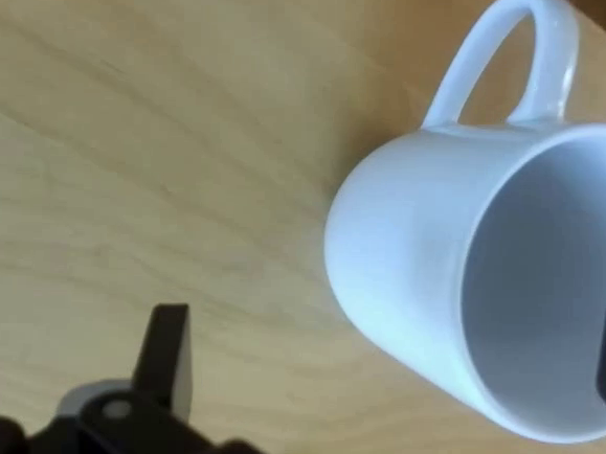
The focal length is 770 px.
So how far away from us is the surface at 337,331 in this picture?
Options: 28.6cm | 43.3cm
28.6cm
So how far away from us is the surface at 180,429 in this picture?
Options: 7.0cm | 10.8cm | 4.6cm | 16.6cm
10.8cm
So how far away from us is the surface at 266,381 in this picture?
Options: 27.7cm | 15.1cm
27.7cm
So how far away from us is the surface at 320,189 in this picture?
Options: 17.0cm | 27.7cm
27.7cm
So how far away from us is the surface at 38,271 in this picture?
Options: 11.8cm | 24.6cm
24.6cm
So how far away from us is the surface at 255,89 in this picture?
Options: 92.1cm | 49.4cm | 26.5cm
26.5cm
